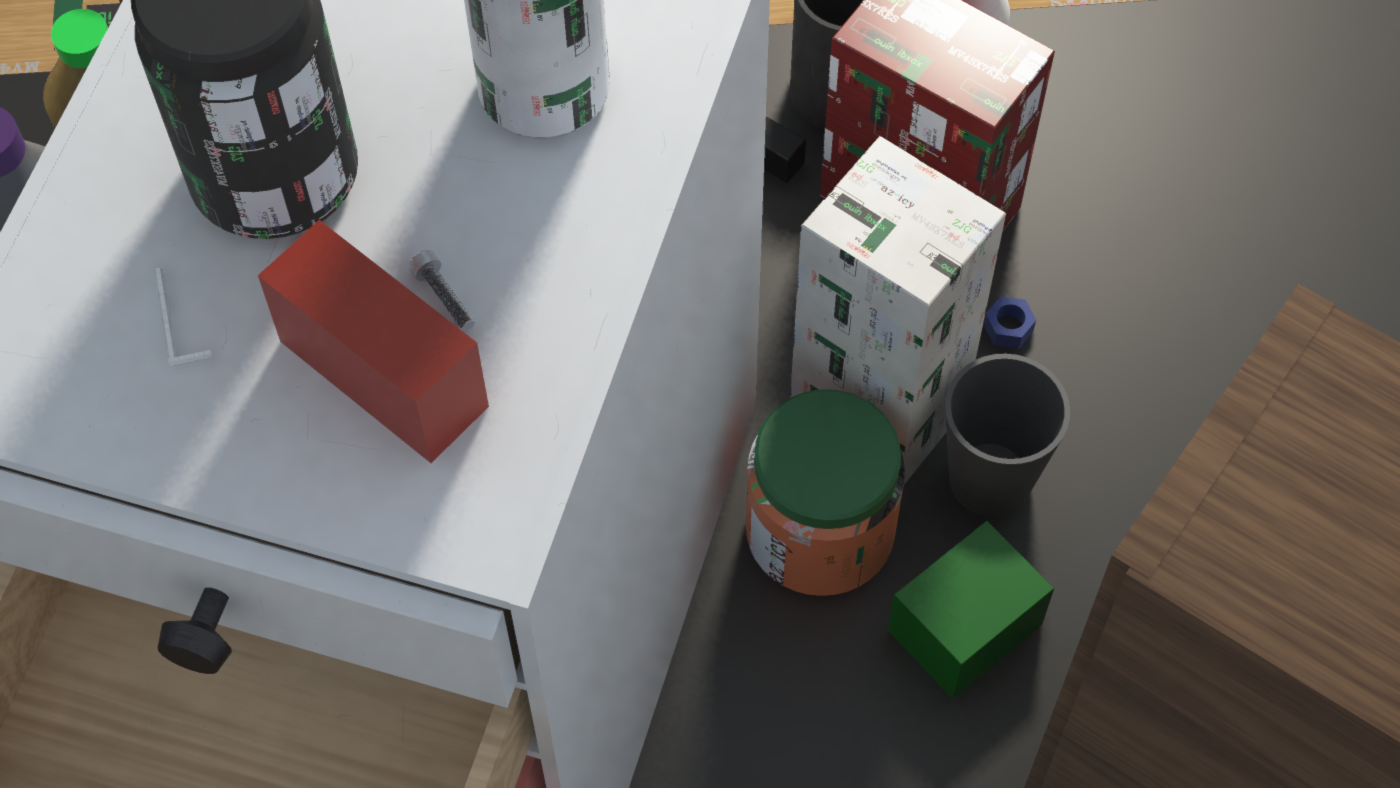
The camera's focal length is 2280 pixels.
(1) Taking the box seen at (894,291) as the closer one, how much farther is the nut seen at (1012,310)?
A: 22 cm
B: 12 cm
Solution: A
(2) By how much does the camera's distance to the spot at pixel (1161,401) exceed its distance to the spot at pixel (420,749)?
A: 36 cm
B: 25 cm
Solution: A
(3) Estimate how far from the lens the block seen at (969,609) is.
A: 120 cm
B: 248 cm
C: 58 cm
Solution: A
(4) Where along the depth axis is the spot at pixel (655,2), counting from the camera?
A: 178 cm
B: 94 cm
Solution: B
